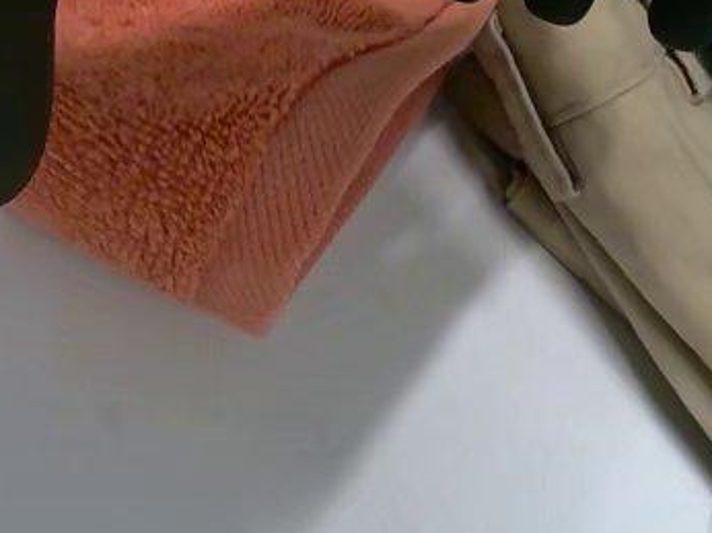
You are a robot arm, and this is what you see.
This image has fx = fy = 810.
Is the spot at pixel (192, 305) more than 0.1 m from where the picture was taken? Yep.
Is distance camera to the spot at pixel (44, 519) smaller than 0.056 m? Nope.
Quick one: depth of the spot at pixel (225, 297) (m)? Somewhere near 0.157 m.
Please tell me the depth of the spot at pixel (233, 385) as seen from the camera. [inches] Estimated at 6.3 in.
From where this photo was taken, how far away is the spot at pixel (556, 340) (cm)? 22.3 cm.
